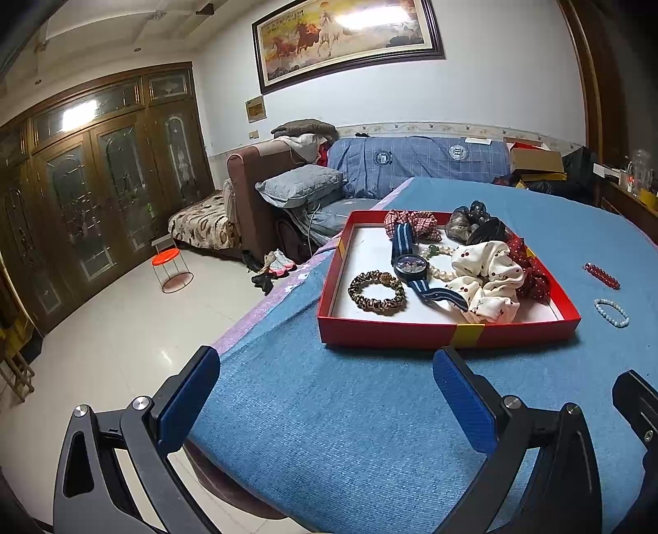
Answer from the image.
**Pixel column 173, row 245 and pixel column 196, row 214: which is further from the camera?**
pixel column 173, row 245

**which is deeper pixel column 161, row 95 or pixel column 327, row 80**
pixel column 161, row 95

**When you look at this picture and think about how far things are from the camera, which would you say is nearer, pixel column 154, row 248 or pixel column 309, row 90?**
pixel column 309, row 90

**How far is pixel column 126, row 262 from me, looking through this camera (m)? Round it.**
~2.5 m

